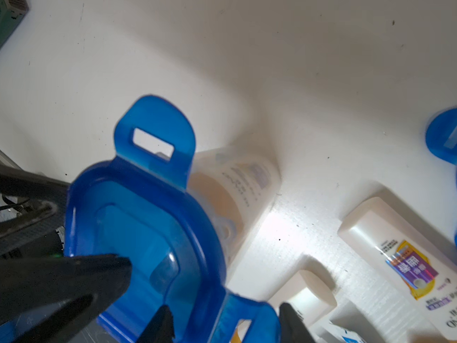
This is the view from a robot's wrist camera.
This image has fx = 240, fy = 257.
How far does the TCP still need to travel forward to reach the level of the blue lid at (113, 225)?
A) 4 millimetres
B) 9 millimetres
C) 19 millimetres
C)

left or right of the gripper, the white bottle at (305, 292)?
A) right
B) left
A)

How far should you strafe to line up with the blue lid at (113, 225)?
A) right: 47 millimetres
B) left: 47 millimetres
B)

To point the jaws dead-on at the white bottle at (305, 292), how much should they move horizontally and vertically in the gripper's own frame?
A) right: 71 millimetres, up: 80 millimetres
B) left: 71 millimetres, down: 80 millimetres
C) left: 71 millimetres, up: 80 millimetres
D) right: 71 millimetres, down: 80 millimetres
D)

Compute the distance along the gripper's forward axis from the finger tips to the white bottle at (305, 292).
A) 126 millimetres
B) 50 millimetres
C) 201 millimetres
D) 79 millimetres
D)

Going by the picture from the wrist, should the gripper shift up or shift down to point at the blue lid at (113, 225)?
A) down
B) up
B)

